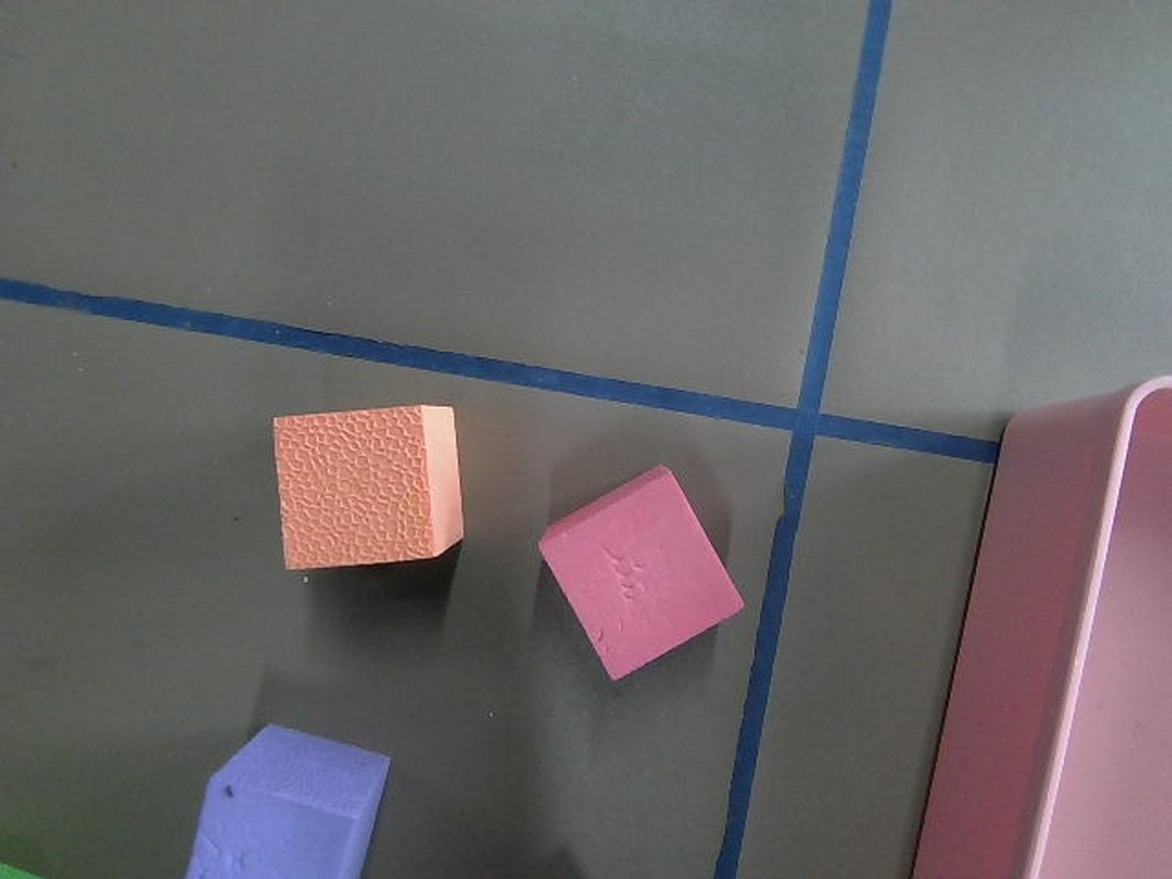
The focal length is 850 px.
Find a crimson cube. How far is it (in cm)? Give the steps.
Position in the image: (641, 572)
Endpoints: (574, 609), (706, 534)
Size in pixels = √((706 - 574)² + (609 - 534)²) = 152 px
Physical size ≈ 5.9 cm
Depth = focal length · physical size / size in pixels = 850 · 5.9 / 152 = 33.0 cm
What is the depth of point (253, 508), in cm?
39.2
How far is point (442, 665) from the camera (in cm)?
39.2
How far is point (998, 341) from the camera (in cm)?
38.2
